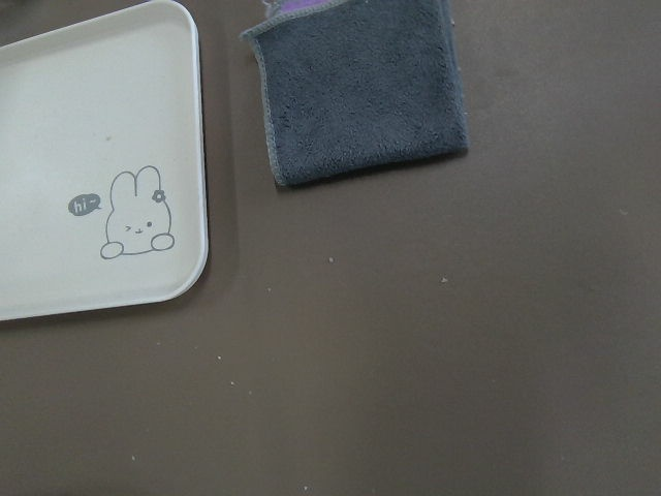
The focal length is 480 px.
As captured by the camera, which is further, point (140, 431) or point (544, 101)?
point (140, 431)

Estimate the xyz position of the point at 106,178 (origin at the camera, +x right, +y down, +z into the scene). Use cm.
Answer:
(-16.6, -5.0, 35.3)

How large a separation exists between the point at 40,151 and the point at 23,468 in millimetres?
235

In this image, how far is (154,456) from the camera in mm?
311

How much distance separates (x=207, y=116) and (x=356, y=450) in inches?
9.58

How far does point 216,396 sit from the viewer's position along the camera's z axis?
1.004 ft

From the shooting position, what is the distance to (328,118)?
304 mm

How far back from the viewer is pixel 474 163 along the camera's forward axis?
11.21 inches

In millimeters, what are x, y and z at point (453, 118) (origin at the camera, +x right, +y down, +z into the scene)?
(71, -75, 279)

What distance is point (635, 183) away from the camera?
26.0 centimetres

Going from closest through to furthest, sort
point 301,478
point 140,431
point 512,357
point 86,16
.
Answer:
point 512,357 < point 301,478 < point 140,431 < point 86,16

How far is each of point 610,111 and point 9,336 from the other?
1.420 ft

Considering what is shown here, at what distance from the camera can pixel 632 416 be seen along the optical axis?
0.800 feet

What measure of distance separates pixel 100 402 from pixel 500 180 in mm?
300

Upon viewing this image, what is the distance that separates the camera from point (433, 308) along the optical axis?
0.914 feet

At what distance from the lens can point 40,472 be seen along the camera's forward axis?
1.088ft

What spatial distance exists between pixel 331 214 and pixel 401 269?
0.06 metres

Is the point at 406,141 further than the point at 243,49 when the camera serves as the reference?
No

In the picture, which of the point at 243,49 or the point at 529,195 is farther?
the point at 243,49

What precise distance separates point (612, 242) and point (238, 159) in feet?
0.77

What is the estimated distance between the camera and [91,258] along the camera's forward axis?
345 millimetres

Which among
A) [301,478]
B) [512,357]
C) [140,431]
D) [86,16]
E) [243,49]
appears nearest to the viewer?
[512,357]

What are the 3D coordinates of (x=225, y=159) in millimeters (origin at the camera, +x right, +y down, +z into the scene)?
(-73, -60, 331)
